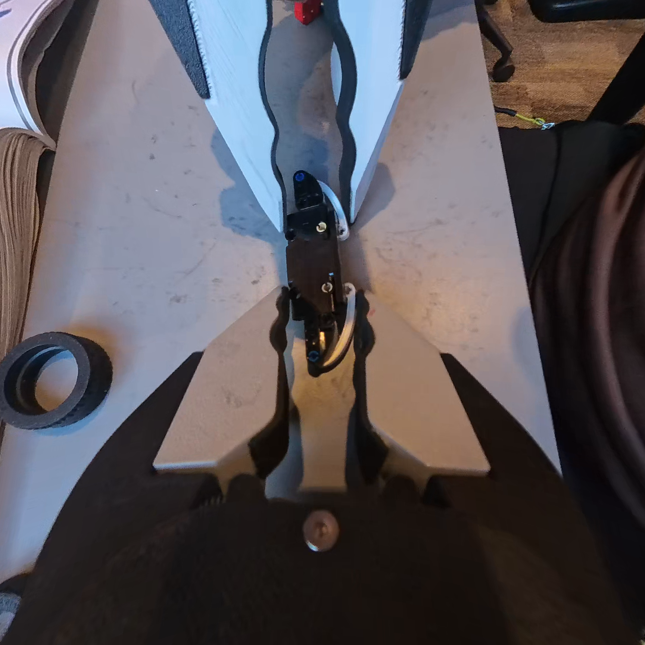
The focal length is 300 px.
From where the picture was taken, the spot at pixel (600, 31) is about 1.133m away.
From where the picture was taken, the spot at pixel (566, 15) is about 0.223m away.
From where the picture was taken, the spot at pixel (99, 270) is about 0.161m away.
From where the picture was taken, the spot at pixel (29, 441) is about 0.140m away.
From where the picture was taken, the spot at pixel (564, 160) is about 0.266m away.
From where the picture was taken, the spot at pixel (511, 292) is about 0.159m away.
